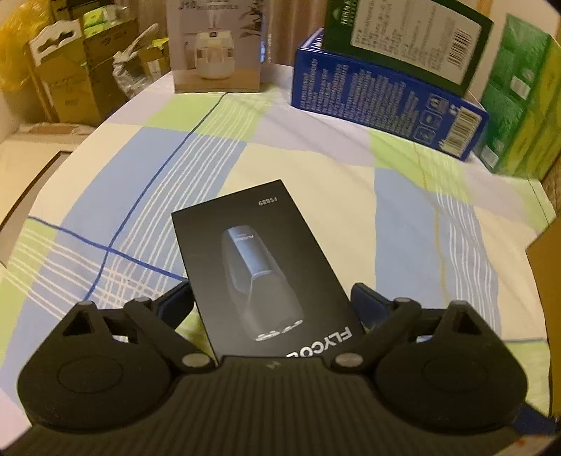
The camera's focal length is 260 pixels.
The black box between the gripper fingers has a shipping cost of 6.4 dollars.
How far away from the viewer does the blue box located at (386,105) sit? Reply in plain English.
The blue box located at (386,105) is at a depth of 0.297 meters.
I need the actual distance from the dark green box located at (403,39) to the spot located at (216,49), not the on-screen one. Reply in plain English.
The segment joining the dark green box located at (403,39) and the spot located at (216,49) has a length of 0.247 meters.
Which of these is closer to the viewer: the black FLYCO shaver box located at (259,267) or the dark green box located at (403,39)? Reply in plain English.
For the black FLYCO shaver box located at (259,267) versus the dark green box located at (403,39), closer to the camera is the black FLYCO shaver box.
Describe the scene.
A black box with a picture of a rounded device on it sits between two black gripper fingers over a pale striped cloth. Behind it are a blue box with a dark green box on top, a green box to the right and a brownish box at the back left. Part of a tan cardboard-coloured box shows at the right edge.
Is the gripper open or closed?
The gripper is partly open, with its fingers on either side of a black box.
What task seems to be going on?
The gripper seems to be picking up or putting down a black box.
Along the viewing direction, how far away is the spot located at (216,49)? Reply in plain English.
The distance from the camera to the spot located at (216,49) comes out to 0.302 meters.
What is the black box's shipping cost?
6.4 dollars
